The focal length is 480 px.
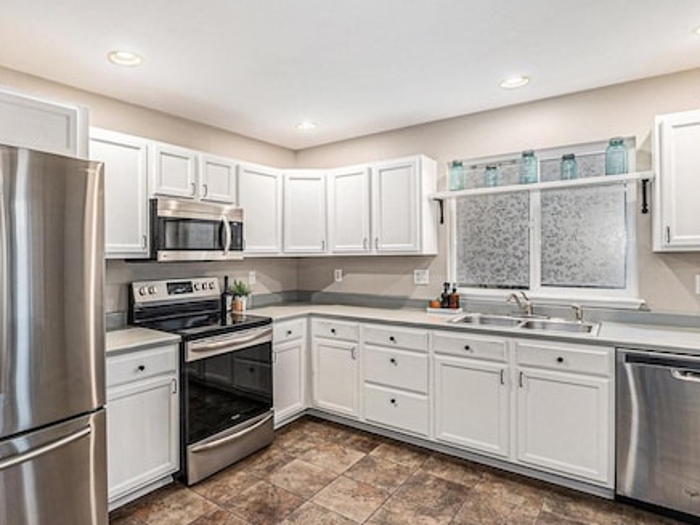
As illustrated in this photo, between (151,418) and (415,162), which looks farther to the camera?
(415,162)

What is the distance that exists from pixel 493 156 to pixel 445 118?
50 cm

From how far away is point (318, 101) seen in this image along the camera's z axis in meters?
3.39

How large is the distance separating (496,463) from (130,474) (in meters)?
2.21

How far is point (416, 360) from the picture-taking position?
3381 millimetres

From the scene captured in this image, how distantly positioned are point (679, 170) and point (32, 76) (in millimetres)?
3732

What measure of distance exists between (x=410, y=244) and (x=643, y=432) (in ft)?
6.05

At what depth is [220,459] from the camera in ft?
9.50

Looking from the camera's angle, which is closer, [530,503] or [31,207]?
[31,207]

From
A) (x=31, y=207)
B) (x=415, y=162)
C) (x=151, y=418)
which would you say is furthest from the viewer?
(x=415, y=162)

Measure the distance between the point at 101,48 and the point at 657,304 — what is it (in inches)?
141

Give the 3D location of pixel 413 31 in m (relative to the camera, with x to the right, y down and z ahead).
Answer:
(0.29, -1.13, 2.43)

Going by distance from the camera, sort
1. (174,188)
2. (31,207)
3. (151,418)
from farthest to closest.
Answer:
(174,188) > (151,418) > (31,207)

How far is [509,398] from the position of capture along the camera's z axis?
305 centimetres

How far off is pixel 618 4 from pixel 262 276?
311 centimetres

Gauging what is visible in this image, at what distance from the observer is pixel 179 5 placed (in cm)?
204

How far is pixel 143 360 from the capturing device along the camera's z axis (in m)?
2.50

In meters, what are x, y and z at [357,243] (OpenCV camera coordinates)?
(0.04, -0.16, 4.05)

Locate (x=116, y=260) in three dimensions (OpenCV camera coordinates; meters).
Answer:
(-1.58, -0.01, 3.05)

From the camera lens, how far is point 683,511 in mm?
2620

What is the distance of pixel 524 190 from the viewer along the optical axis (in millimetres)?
3550

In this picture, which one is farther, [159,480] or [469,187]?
[469,187]

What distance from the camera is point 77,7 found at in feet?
6.49
